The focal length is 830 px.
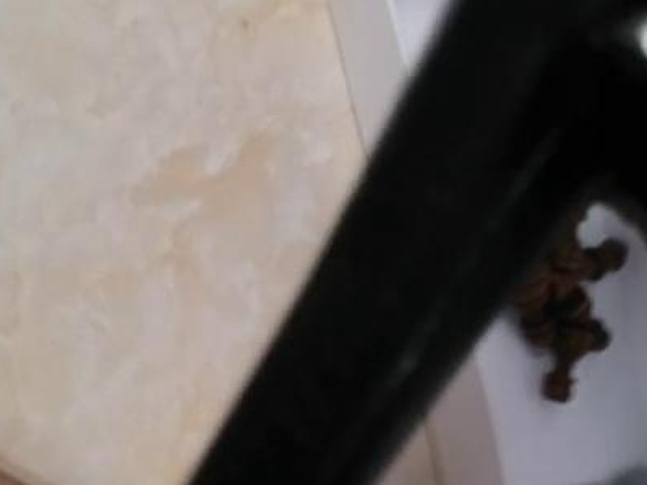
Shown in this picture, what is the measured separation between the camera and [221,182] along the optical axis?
255 mm

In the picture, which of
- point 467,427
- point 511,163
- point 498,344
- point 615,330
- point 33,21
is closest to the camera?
point 511,163

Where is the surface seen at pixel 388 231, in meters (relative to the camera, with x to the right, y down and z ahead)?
(0.005, -0.001, 0.064)

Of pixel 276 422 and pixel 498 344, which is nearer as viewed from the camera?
pixel 276 422

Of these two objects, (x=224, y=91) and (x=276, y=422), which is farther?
(x=224, y=91)

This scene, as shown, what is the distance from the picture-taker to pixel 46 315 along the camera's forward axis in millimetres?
228

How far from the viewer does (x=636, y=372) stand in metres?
0.320

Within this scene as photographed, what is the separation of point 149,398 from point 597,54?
0.203 m

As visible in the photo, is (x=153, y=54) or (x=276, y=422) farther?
(x=153, y=54)

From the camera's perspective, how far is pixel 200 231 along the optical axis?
25.1cm

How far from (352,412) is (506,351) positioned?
0.239m

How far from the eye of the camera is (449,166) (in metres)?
0.062

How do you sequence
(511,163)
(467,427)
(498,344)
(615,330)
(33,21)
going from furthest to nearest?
(615,330)
(498,344)
(467,427)
(33,21)
(511,163)

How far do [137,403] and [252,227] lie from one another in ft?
0.212

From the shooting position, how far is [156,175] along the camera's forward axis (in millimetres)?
246

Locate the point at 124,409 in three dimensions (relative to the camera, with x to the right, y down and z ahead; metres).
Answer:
(-0.058, 0.049, 0.235)

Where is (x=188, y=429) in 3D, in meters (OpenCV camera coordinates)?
(-0.040, 0.056, 0.243)

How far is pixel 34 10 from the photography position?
0.234 metres

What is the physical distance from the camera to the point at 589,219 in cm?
31.5

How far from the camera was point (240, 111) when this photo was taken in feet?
0.854

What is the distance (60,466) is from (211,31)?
0.141m

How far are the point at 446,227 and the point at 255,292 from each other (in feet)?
0.647

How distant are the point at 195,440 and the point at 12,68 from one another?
4.83 inches
